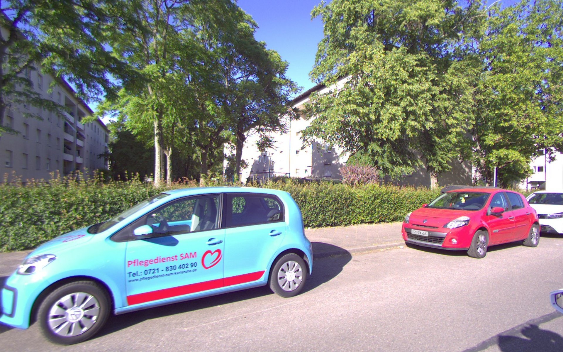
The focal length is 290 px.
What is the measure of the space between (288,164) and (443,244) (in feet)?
125

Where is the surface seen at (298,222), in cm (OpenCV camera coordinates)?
(22, 61, 418)

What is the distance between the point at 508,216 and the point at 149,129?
17.6 m

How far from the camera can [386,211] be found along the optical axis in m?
11.0

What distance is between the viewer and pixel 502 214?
692 centimetres

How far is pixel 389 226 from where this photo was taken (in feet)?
32.9

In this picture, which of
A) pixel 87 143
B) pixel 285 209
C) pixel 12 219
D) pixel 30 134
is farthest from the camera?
pixel 87 143

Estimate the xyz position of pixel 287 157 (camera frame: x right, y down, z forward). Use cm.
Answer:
(59, -315, 4472)

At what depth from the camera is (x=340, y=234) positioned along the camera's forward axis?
27.4 feet

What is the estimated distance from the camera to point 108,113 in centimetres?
1933

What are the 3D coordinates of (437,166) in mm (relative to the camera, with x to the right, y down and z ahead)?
(10014, -753, 18771)

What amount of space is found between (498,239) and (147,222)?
7612mm

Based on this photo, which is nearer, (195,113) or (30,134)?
(195,113)

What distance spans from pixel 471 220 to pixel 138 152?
129ft

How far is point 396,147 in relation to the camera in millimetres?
18265

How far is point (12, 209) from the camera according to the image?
560 cm

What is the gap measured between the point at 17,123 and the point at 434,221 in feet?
112

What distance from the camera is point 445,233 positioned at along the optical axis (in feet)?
20.3

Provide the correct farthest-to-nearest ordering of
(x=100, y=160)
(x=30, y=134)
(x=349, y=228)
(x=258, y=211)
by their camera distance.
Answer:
1. (x=100, y=160)
2. (x=30, y=134)
3. (x=349, y=228)
4. (x=258, y=211)

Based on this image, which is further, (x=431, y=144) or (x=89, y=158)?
(x=89, y=158)

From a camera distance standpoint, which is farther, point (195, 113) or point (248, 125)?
point (248, 125)

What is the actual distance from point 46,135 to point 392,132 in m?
38.3

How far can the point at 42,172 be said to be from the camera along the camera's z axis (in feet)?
105
